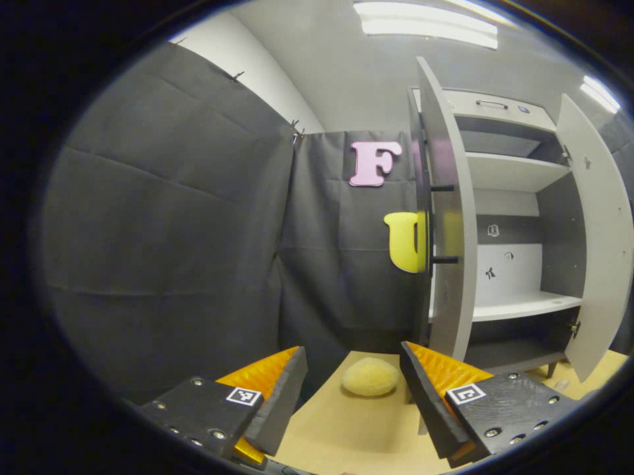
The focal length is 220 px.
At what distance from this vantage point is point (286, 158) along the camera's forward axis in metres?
1.250

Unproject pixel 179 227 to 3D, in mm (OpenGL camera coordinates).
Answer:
(-494, 40, -635)

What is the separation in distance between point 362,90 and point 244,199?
2299 mm

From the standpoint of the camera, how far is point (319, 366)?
99.0 centimetres

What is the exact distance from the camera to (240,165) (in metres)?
0.904

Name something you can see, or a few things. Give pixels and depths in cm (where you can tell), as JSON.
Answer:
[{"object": "cabinet", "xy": [511, 171], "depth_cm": 42.0}, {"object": "coaster", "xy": [370, 376], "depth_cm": 54.1}, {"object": "table", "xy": [353, 435]}]

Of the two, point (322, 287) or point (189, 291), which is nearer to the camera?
point (189, 291)

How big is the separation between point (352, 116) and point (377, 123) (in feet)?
1.279

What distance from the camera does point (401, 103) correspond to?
2071 millimetres

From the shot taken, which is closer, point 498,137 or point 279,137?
point 498,137

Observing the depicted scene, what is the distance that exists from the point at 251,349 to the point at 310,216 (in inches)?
32.71

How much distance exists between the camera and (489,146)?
0.524m

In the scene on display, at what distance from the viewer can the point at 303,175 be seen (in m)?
1.225

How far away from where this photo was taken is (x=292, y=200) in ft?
3.879

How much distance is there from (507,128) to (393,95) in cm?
228.1

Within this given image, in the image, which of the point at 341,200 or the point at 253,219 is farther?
the point at 341,200

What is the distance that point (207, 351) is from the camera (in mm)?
646

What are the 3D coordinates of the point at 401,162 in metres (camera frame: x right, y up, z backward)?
(0.475, 0.505, -1.092)
